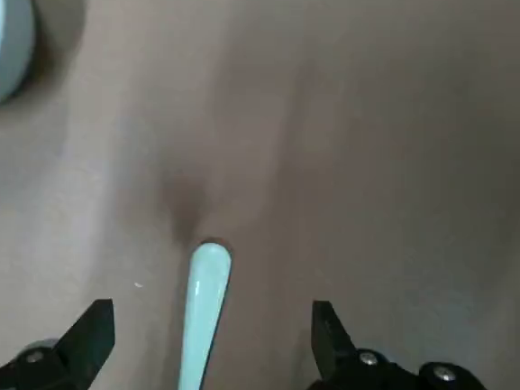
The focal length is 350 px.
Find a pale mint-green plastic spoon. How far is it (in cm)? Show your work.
Position in the image: (210, 265)
Edges: (184, 322), (216, 327)
Apparent size = sqrt((216 - 184)^2 + (327 - 322)^2) = 32 px
True size ≈ 1.9 cm
Depth = focal length * true size / apparent size = 350 * 1.9 / 32 = 20.8 cm
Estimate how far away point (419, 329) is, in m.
0.21
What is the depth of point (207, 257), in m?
0.20
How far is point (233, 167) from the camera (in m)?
0.20
